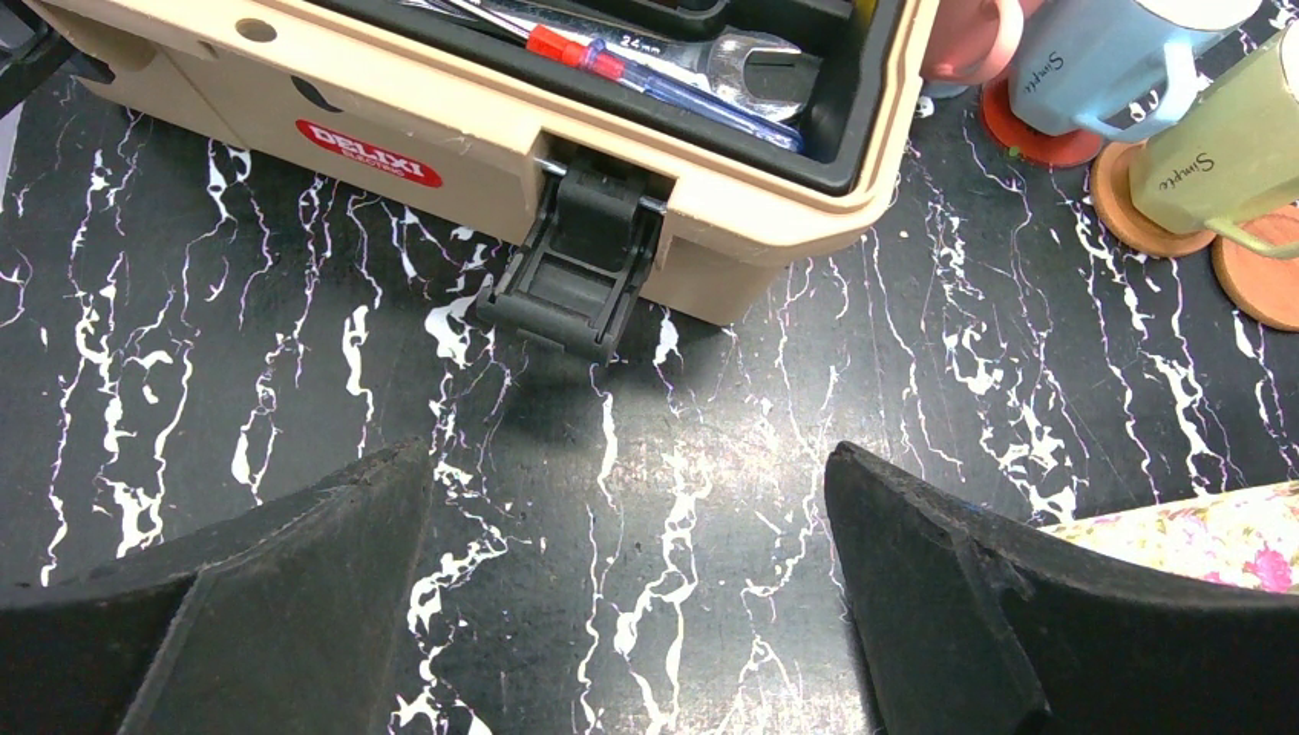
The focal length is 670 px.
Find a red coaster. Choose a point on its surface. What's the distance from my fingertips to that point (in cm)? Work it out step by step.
Where the fingertips would meet: pixel (627, 453), depth ≈ 14.9 cm
Red coaster: pixel (1062, 152), depth ≈ 43.8 cm
Forward = object depth - fingertip depth = 43.8 - 14.9 = 28.9 cm
Right of the fingertips ≈ 28.6 cm
Down from the fingertips ≈ -16.6 cm
Total distance = √(forward² + right² + down²) = √(28.9² + 28.6² + (-16.6)²) = 43.9 cm
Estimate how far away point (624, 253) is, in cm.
26.0
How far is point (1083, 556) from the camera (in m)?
0.084
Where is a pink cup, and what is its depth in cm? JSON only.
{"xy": [981, 45], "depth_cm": 36.4}
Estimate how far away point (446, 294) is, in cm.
38.6
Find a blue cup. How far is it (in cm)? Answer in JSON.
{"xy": [1106, 49], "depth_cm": 36.0}
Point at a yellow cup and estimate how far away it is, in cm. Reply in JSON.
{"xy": [1215, 169], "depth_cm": 36.5}
